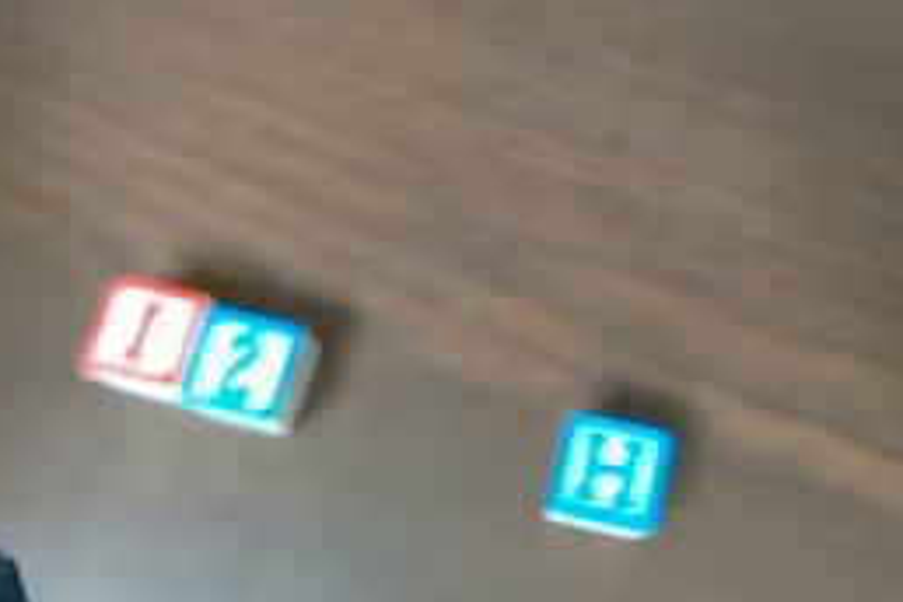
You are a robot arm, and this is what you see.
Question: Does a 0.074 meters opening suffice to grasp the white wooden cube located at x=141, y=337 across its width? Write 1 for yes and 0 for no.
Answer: 1

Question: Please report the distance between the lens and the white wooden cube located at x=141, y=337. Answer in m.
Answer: It's roughly 0.337 meters from the lens.

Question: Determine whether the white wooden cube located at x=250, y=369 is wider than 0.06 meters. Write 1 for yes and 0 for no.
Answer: 0

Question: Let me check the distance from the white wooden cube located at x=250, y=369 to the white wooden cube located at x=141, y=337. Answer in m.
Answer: It comes to 0.034 meters.

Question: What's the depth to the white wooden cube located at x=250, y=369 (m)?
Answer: 0.335 meters, roughly.

